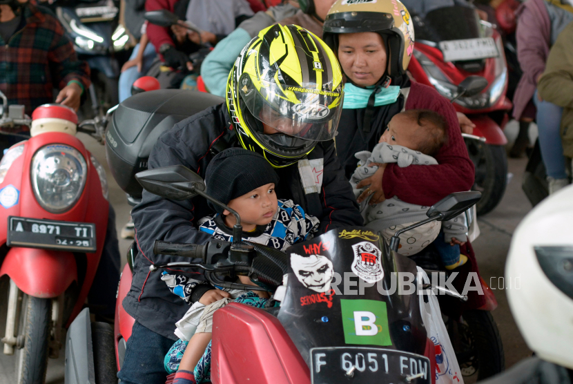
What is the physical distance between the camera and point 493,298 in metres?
2.52

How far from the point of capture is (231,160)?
1737 mm

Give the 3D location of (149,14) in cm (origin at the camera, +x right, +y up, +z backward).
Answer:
(-92, 120, -369)

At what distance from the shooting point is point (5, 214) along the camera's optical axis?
8.37 ft

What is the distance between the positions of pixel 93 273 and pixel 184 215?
48.8 inches

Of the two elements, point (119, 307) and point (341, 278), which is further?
point (119, 307)

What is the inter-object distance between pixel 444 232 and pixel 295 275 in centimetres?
122

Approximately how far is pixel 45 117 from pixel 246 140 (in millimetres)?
1326

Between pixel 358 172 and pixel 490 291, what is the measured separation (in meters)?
0.84

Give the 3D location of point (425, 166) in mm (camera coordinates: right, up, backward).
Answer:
(585, 106, -2299)

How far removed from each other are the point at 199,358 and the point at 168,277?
32 centimetres

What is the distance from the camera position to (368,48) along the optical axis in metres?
2.62

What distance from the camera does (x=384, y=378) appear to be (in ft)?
3.89

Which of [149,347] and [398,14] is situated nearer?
[149,347]

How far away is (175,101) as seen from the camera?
2.43m

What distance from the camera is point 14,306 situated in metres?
2.51

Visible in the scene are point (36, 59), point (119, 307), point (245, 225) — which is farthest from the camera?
point (36, 59)

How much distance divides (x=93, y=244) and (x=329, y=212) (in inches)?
45.1

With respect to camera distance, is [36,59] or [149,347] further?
[36,59]

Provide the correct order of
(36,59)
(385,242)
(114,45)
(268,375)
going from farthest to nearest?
(114,45) → (36,59) → (385,242) → (268,375)

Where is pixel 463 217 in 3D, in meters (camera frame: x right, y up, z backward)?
(0.79, -0.11, -2.44)

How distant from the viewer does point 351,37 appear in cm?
263

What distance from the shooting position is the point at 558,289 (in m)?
0.78
